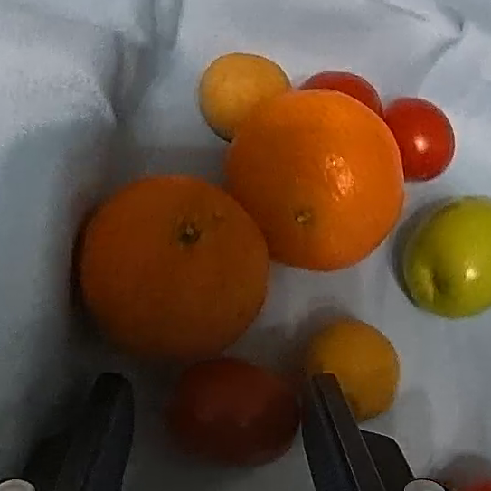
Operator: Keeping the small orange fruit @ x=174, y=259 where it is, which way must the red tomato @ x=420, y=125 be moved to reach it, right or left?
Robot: Left
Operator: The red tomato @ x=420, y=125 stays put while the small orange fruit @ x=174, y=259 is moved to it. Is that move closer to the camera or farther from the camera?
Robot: Farther
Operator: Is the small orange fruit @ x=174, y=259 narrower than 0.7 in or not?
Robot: Nope
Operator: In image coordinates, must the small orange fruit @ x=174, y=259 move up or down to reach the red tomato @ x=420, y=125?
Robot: Up
